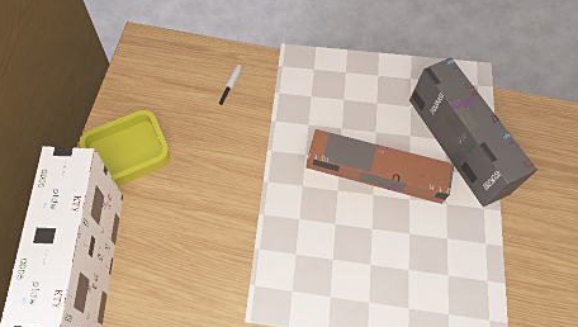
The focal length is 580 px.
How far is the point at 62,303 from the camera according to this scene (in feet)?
1.83

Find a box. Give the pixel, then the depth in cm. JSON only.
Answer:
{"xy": [380, 166], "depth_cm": 76.4}

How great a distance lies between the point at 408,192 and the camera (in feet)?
2.56

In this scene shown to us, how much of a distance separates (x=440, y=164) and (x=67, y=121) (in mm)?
580

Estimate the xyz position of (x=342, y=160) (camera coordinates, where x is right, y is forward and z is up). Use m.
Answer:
(0.069, 0.765, 0.005)

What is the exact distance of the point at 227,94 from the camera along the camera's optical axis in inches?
32.79

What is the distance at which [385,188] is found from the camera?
78.8 cm

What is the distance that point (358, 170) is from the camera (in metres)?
0.76

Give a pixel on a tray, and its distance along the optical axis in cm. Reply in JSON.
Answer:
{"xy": [129, 146], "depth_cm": 79.6}

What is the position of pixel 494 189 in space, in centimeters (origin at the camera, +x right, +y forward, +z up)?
(24.8, 74.2, -3.0)

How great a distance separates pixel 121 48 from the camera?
863 millimetres

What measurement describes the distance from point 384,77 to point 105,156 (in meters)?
0.42

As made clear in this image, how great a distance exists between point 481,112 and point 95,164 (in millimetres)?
473

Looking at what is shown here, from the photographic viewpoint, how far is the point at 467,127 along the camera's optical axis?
0.74 m

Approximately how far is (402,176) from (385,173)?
21 millimetres

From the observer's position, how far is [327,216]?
77.3 cm
